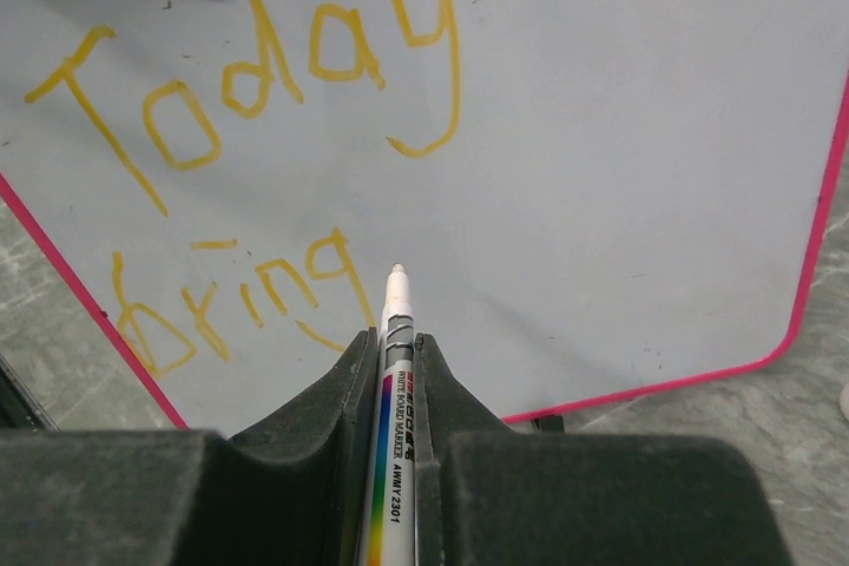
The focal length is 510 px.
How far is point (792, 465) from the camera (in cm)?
29.0
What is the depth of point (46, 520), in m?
0.030
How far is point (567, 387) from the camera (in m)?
0.284
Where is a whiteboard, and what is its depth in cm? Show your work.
Position in the image: (572, 153)
Endpoints: (17, 215), (824, 215)
Size in the image = 824 - 17 = 807 px
Physical size ≈ 35.8 cm
Depth = focal length * physical size / size in the image = 510 * 35.8 / 807 = 22.6 cm
